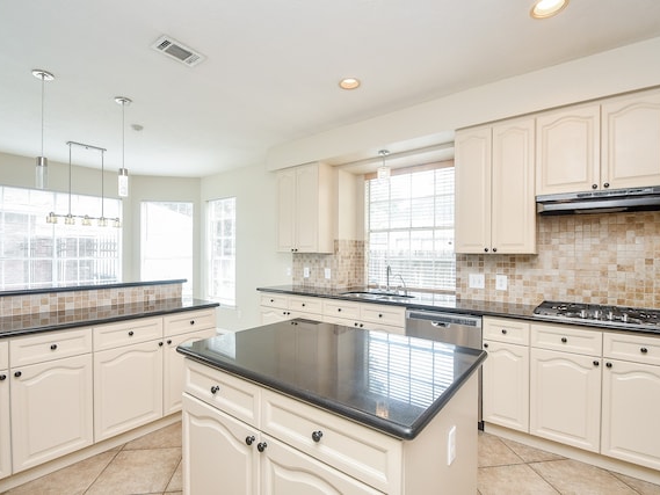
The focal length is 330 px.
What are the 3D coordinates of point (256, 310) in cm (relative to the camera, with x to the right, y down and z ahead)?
(-111, 96, 507)

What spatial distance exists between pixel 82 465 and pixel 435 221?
3.52 meters

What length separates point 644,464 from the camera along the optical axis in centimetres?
191

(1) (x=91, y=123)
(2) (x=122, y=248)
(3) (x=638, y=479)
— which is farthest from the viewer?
(2) (x=122, y=248)

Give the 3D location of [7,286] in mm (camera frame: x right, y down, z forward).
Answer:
(-4291, 526, 4505)

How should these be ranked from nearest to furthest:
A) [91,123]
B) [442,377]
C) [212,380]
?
[442,377] → [212,380] → [91,123]

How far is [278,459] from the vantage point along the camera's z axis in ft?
3.89

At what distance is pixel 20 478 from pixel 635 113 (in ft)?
14.8

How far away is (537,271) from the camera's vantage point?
107 inches

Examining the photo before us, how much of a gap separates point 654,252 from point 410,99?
7.12ft

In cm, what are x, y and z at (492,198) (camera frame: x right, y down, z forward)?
(134, -40, 266)

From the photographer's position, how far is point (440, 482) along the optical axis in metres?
1.12

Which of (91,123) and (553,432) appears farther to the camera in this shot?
(91,123)

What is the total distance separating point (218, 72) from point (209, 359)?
2076 mm

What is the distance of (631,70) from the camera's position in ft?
6.83

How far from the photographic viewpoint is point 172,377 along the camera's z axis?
270 cm

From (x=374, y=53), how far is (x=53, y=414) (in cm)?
314

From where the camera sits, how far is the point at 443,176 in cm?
343

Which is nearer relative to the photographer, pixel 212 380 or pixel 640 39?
pixel 212 380

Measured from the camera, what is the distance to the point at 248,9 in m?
1.81

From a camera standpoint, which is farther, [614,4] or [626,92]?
[626,92]

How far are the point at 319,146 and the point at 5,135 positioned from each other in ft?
11.5

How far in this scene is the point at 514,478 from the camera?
204 centimetres
